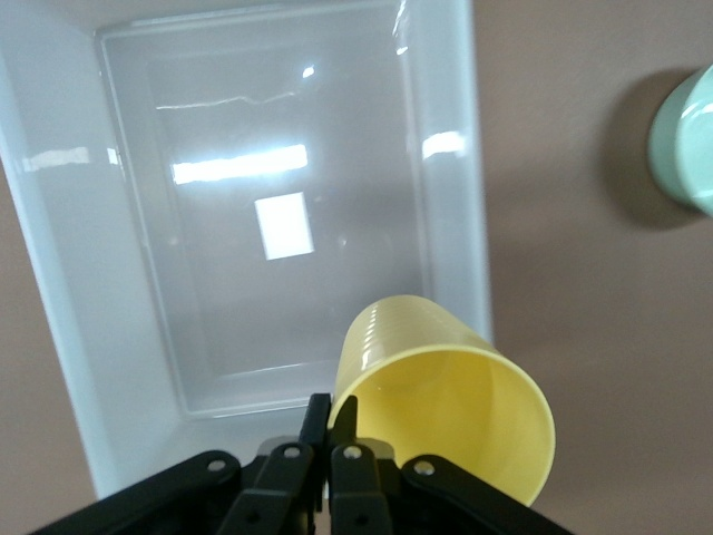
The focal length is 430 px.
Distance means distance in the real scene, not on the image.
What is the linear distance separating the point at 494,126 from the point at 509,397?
0.711 ft

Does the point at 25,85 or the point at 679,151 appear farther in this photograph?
the point at 679,151

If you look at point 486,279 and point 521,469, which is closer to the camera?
point 521,469

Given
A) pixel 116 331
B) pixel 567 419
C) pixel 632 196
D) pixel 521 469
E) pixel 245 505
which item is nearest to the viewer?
pixel 245 505

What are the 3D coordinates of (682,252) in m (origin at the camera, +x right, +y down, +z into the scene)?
(0.257, -0.016, 0.341)

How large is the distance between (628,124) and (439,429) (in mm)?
272

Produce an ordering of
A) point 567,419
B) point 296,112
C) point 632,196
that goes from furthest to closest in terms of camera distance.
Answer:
point 567,419 → point 632,196 → point 296,112

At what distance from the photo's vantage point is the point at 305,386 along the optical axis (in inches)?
13.83

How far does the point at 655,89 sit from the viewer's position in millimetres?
317

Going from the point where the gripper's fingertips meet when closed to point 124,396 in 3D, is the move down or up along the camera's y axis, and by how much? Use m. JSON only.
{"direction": "down", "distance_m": 0.021}

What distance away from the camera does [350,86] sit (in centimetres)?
30.9

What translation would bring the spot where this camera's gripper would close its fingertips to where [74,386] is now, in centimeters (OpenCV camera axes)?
(-15.5, 0.4, 8.3)

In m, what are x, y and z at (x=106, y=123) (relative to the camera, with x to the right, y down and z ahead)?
(-0.179, -0.105, 0.302)

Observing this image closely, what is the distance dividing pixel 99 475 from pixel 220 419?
9.4 centimetres

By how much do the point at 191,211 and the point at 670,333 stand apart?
1.297ft

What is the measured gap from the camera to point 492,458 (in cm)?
17.8

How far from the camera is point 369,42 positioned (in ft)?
0.997

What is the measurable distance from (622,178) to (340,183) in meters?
0.216

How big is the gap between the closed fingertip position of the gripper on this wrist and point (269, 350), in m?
0.191

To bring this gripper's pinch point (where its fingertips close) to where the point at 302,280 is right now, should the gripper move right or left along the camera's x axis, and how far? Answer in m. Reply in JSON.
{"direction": "left", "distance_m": 0.034}

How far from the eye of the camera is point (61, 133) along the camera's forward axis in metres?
0.258

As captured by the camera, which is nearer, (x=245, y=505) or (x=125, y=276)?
(x=245, y=505)

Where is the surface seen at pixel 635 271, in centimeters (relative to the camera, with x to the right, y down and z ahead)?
(22.0, -0.1, 34.2)

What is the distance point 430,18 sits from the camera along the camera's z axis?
0.990 ft

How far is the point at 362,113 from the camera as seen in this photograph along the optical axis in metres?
0.313

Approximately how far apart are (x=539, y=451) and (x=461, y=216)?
20.4cm

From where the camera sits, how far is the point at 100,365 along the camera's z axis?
10.58 inches
